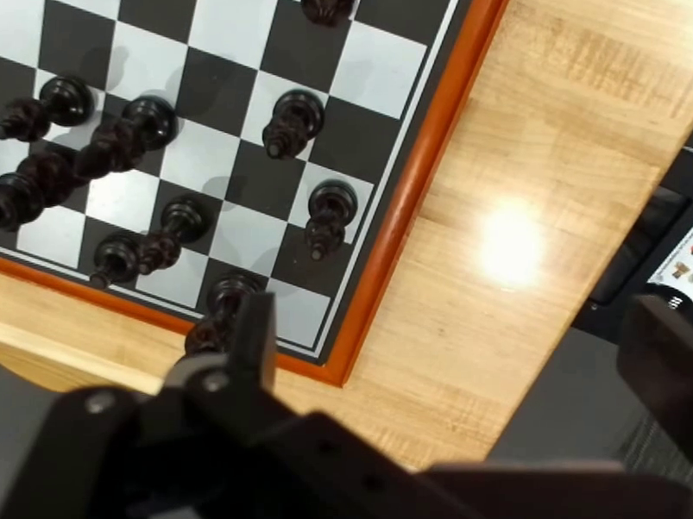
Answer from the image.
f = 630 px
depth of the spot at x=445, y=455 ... 0.477m
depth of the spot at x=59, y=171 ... 0.348m
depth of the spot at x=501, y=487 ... 0.092m
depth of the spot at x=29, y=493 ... 0.085m
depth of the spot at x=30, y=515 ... 0.082m
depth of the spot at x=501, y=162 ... 0.367m
